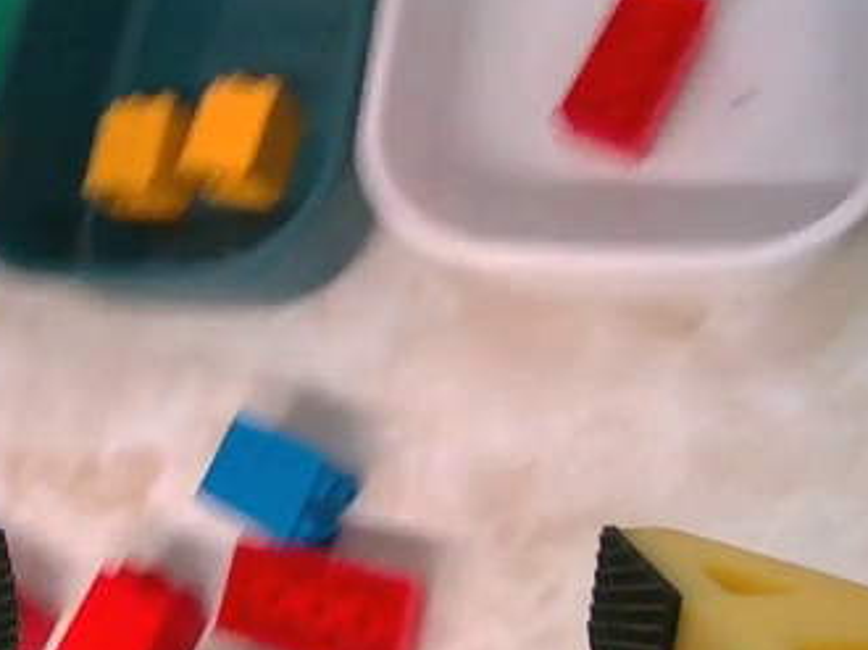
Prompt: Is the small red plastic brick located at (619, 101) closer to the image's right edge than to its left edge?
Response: yes

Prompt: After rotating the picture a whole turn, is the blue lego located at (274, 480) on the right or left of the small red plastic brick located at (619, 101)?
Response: left

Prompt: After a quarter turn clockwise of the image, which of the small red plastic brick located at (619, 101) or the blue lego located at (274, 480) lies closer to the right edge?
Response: the small red plastic brick

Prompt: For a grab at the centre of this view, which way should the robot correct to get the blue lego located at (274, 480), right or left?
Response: left

